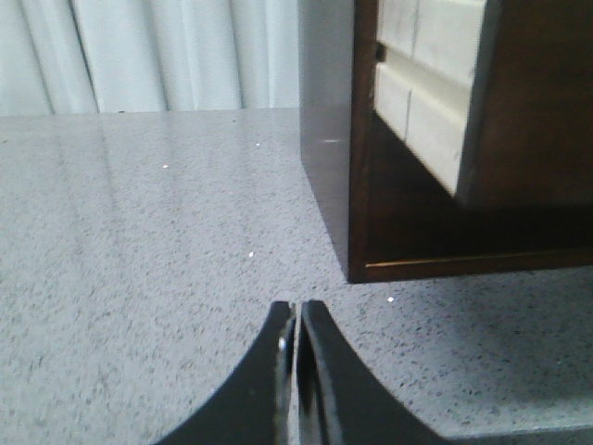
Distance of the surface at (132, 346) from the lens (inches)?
Around 9.9 in.
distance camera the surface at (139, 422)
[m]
0.207 m.
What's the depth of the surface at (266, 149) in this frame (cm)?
I'd estimate 55.9 cm.
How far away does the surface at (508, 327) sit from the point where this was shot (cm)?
About 26.0 cm from the camera.
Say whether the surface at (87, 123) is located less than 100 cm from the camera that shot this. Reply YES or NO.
YES
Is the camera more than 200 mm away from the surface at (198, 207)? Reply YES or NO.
YES
